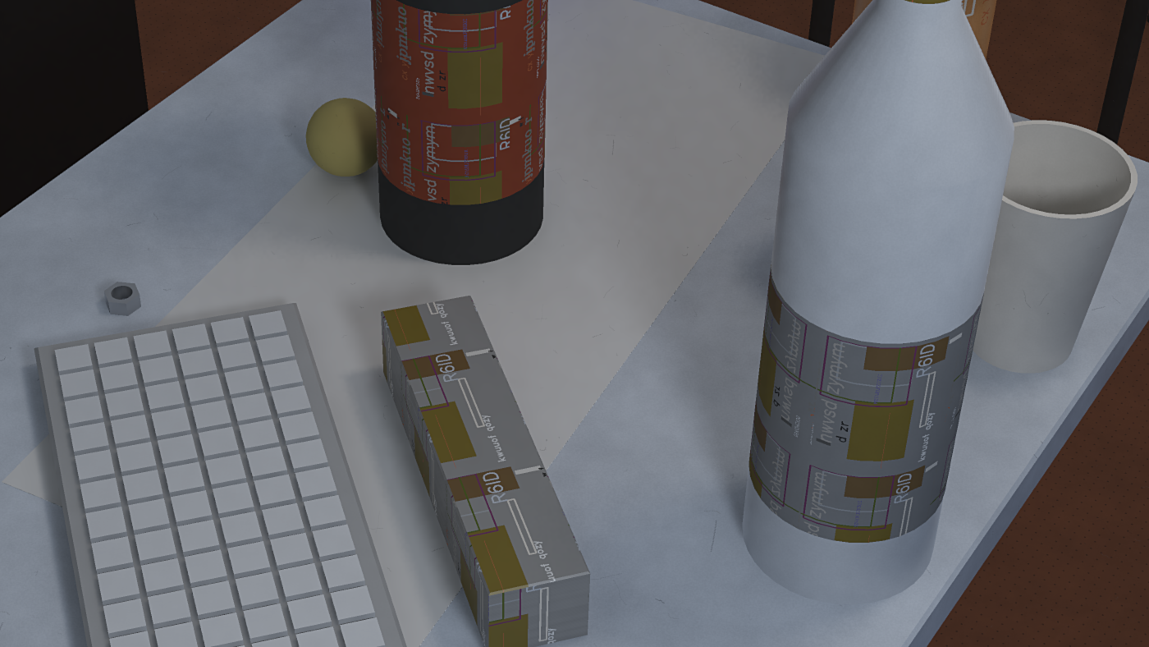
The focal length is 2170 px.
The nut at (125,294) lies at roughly 110.7cm from the camera.
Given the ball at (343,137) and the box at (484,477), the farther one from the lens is the ball.
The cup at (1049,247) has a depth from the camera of 101.9cm.
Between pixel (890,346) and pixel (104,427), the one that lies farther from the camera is pixel (104,427).
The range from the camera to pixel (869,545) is 94.0cm.
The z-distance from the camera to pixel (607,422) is 104.9cm.
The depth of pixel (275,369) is 104.5cm.
